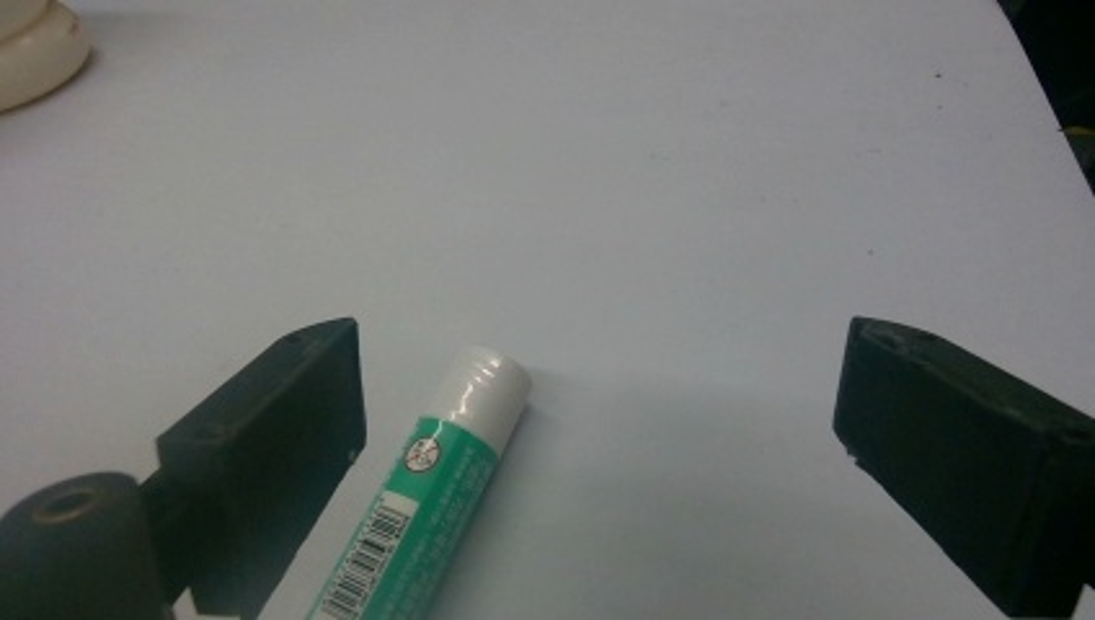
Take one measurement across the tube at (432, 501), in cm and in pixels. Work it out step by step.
Actual size ≈ 2.4 cm
Edge pixels: (387, 476), (468, 522)
Apparent size = √((468 − 387)² + (522 − 476)²) = 93 px
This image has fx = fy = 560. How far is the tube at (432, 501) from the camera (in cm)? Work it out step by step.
Depth = focal length × actual size ÷ apparent size = 560 × 2.4 ÷ 93 = 14.5 cm
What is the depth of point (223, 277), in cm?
22.8
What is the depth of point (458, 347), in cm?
19.5
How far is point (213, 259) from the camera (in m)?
0.235
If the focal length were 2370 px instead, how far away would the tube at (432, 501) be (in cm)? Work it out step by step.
Depth = focal length × actual size ÷ apparent size = 2370 × 2.4 ÷ 93 = 61.2 cm
